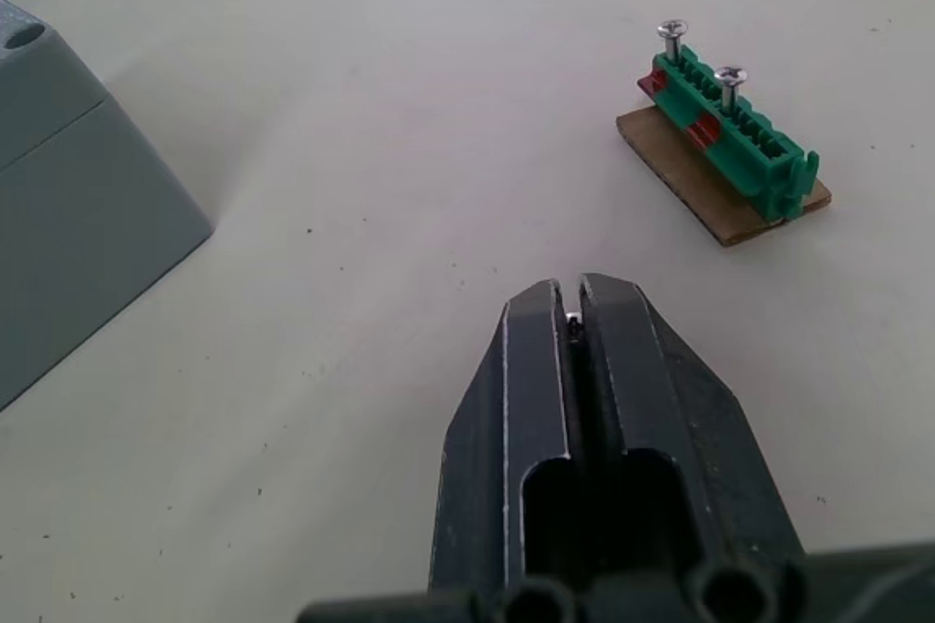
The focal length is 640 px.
* **the small green terminal block width estimate:** 0.5 inches
* **the screw at <671, 28> ↔ the small green terminal block at <764, 165> distance:** 1.5 inches
* **the screw at <671, 28> camera distance:** 5.3 inches
